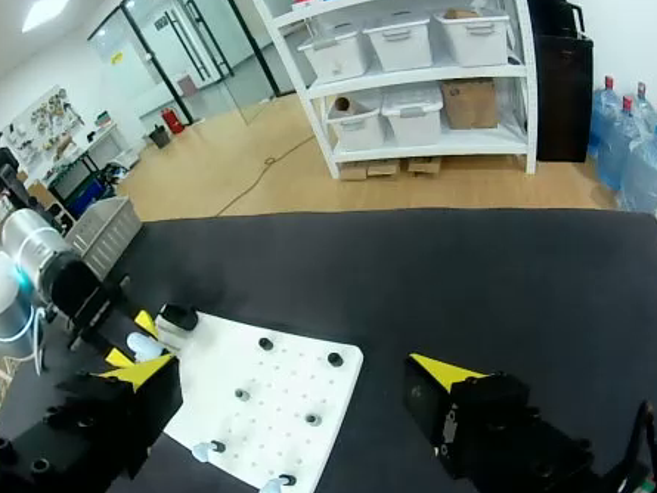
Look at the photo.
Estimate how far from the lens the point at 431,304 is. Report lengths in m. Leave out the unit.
0.30

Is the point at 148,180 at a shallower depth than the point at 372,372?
No.

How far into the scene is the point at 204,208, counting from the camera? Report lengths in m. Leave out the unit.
2.15

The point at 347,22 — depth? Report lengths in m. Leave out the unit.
1.44

